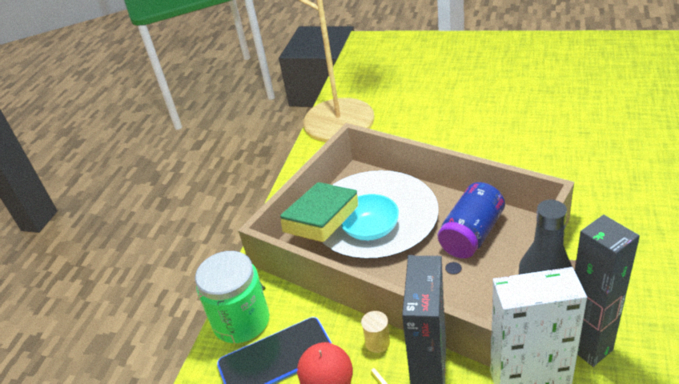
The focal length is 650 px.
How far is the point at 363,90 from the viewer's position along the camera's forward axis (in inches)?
53.23

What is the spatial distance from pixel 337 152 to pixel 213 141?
1353 mm

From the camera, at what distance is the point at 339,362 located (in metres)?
0.781

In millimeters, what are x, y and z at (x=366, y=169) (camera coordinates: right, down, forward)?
(48, -41, 1147)

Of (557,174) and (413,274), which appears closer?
(413,274)

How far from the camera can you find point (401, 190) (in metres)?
1.075

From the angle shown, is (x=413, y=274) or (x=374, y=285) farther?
(x=374, y=285)

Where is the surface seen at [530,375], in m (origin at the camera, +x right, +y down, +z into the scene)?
(0.221, 0.212, 0.746)

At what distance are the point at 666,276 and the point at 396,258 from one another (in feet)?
1.223

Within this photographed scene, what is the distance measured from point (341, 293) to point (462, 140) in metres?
0.423

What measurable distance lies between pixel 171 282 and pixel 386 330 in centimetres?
116.5

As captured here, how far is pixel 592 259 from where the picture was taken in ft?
2.300

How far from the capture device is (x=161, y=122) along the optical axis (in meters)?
2.537

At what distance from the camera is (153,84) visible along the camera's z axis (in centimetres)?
277.9

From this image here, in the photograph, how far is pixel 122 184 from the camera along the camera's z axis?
225.7 cm

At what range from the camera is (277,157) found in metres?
2.257

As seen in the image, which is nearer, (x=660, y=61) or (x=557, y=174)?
(x=557, y=174)
